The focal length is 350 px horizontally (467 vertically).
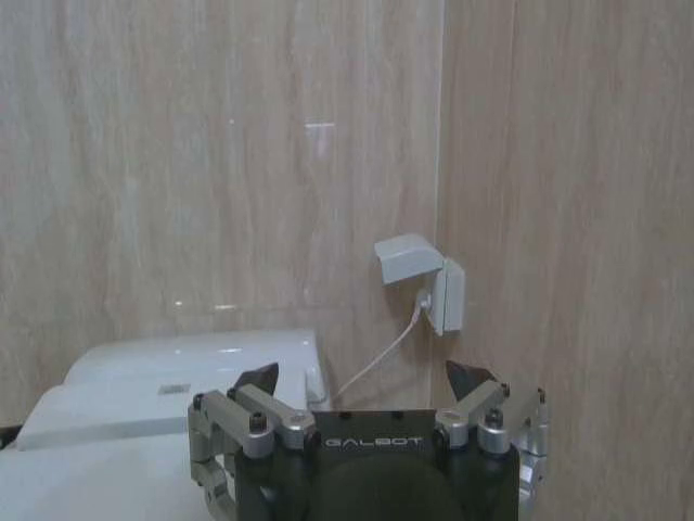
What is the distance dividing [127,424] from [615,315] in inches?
22.76

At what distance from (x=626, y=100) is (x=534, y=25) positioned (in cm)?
17.4

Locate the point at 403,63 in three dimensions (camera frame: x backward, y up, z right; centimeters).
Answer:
(-71.8, 31.1, 11.1)

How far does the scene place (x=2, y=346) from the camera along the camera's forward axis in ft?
2.304

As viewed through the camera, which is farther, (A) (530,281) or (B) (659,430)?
(A) (530,281)

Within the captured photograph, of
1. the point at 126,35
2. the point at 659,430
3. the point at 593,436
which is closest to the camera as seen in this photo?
the point at 659,430

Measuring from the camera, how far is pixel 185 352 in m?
0.601

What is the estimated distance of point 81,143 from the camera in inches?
26.16

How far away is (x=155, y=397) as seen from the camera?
495mm

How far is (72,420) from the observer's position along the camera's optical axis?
1.533ft

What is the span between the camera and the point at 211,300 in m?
0.741

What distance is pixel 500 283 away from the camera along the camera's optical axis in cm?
53.3

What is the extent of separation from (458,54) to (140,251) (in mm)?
686

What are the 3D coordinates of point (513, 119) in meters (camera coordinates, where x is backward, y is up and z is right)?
(-0.498, 0.157, 0.234)

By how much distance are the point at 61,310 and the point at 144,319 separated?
0.159 meters

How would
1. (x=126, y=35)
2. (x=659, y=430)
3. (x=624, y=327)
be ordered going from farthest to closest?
(x=126, y=35) > (x=624, y=327) > (x=659, y=430)

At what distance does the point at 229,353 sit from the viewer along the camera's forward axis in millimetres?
595

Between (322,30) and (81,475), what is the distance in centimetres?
65.4

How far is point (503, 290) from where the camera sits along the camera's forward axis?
0.527 m

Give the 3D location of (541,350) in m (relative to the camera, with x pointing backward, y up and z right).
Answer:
(-0.446, -0.080, 0.245)

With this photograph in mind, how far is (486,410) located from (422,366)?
0.674 meters

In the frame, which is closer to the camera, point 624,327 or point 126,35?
point 624,327

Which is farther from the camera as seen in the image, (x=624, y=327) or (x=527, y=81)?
(x=527, y=81)
